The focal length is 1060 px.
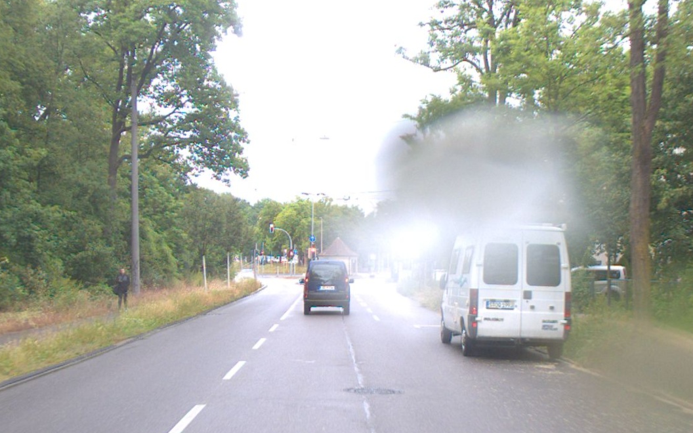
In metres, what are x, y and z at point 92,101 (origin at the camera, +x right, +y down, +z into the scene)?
(-13.72, -5.89, 57.61)

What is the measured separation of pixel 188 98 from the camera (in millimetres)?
56245

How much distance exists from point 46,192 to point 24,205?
26.0 ft

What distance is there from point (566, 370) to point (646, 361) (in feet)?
5.07

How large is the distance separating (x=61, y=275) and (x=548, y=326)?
26.5 meters

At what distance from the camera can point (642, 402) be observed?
44.1 ft

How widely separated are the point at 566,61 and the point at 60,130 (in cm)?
3166

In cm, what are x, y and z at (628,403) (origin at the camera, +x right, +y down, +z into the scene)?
(356, 225, 1326)

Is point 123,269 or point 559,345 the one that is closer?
point 559,345

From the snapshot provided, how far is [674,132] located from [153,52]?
3099 cm

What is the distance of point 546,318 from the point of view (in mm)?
19868

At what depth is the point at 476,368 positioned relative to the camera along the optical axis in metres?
17.5

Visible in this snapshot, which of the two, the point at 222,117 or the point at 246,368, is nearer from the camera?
the point at 246,368

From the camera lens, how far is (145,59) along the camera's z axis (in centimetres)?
5764

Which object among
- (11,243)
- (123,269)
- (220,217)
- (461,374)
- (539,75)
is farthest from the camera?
(123,269)

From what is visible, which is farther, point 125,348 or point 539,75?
point 539,75

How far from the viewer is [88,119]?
199ft

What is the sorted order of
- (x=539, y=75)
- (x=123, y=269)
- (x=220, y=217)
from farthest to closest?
1. (x=123, y=269)
2. (x=220, y=217)
3. (x=539, y=75)

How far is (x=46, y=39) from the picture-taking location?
51.2 m

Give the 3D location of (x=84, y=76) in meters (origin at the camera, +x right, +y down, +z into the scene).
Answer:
(-14.49, -7.36, 59.02)

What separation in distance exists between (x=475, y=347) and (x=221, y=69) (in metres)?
41.0

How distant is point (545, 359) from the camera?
2000 centimetres

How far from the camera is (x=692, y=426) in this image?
446 inches
